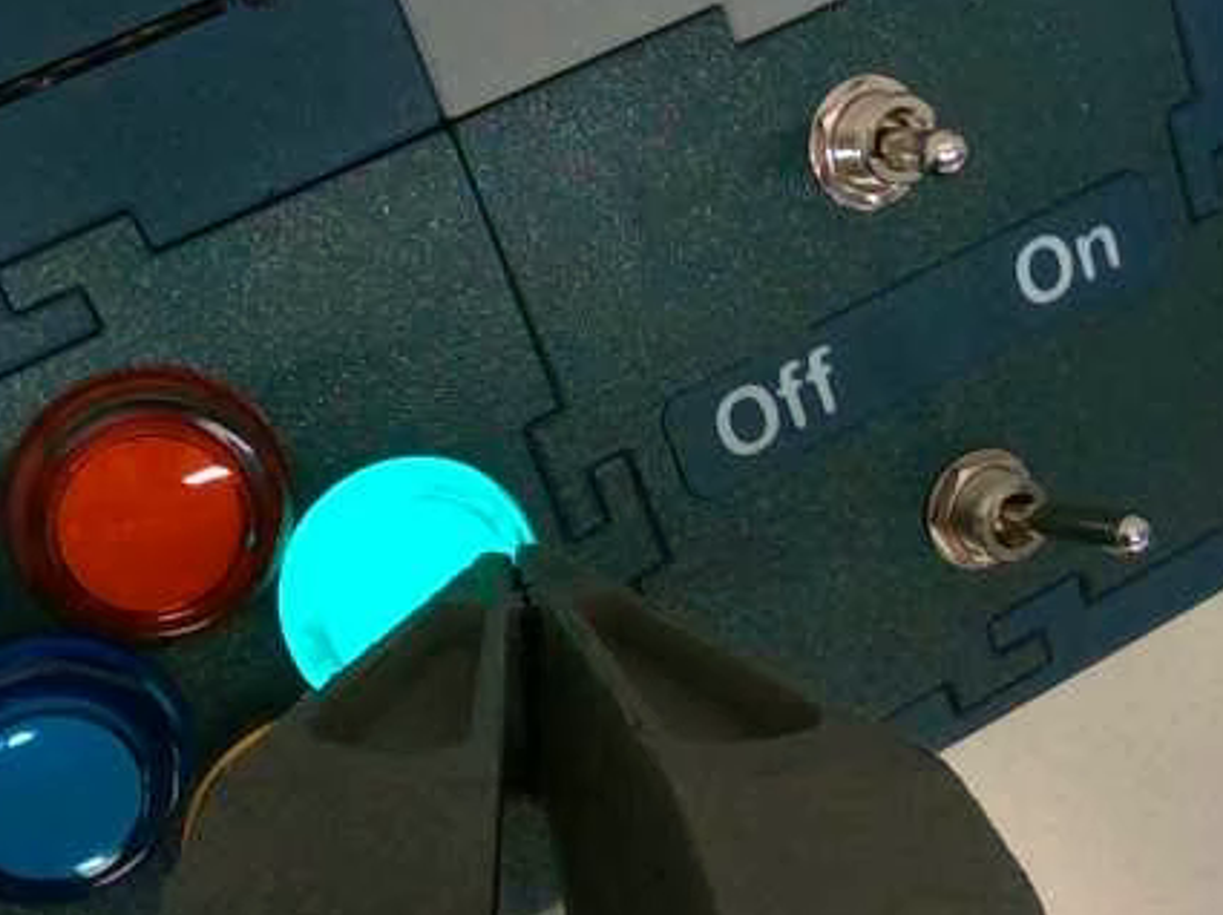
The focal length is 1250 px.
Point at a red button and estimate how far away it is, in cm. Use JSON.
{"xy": [142, 487], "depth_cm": 13.7}
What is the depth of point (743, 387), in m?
0.161
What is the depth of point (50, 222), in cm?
13.7
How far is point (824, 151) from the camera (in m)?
0.158
